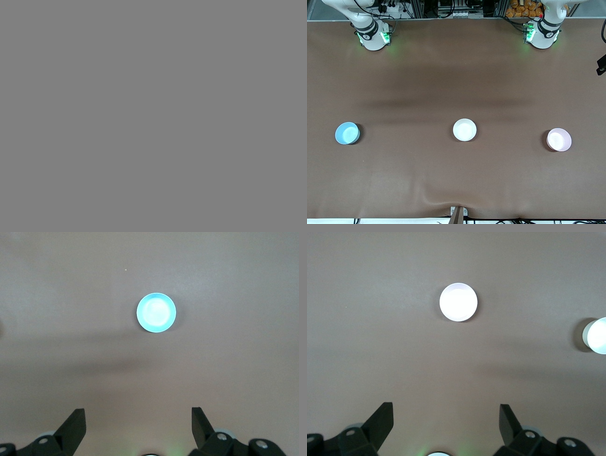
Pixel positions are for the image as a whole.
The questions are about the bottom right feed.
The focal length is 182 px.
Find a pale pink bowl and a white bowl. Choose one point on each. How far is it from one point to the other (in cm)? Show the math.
Pale pink bowl: at (458, 302), depth ≈ 61.0 cm
White bowl: at (597, 336), depth ≈ 58.7 cm
Difference in the image plane ≈ 47.0 cm
Depth difference = 61.0 - 58.7 = 2.3 cm
Total distance = sqrt(difference in the image plane^2 + depth difference^2) = sqrt(47.0^2 + 2.3^2) = 47.1 cm
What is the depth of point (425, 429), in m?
0.70
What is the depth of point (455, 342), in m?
0.64
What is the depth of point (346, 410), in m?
0.70
